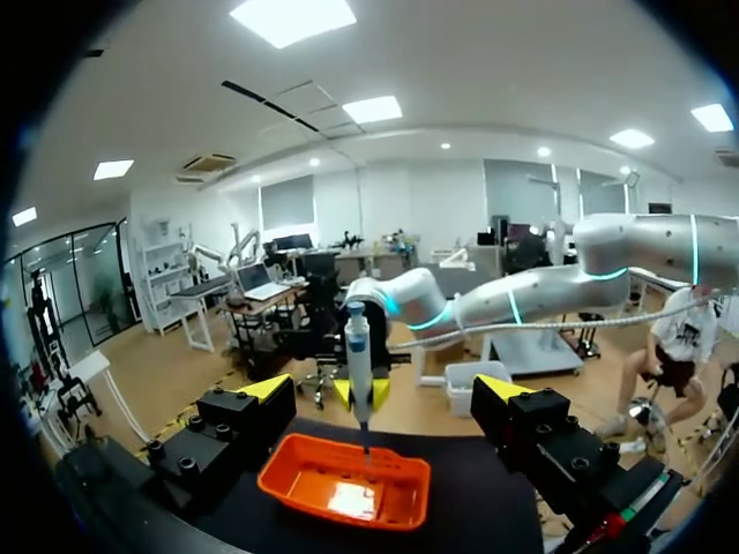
[request] distance camera the pipette at (359,358)
Tell me briefly.
[reply] 0.24 metres from the camera.
[request] How far from the pipette at (359,358) is the bin at (289,485)? Tell me briefly.
[reply] They're about 0.40 metres apart.
[request] Estimate, in the real 3D scene, the distance from the spot at (191,189) to the spot at (515,297). Tell me briefly.
[reply] I get 5.59 metres.
[request] So how far away from us is the spot at (392,155) in this picture? Tell me briefly.
[reply] It's 4.08 metres away.
[request] Which sits closer to the camera, the bin at (289,485) or the spot at (191,189), in this frame? Tell me briefly.
[reply] The bin at (289,485), I think.
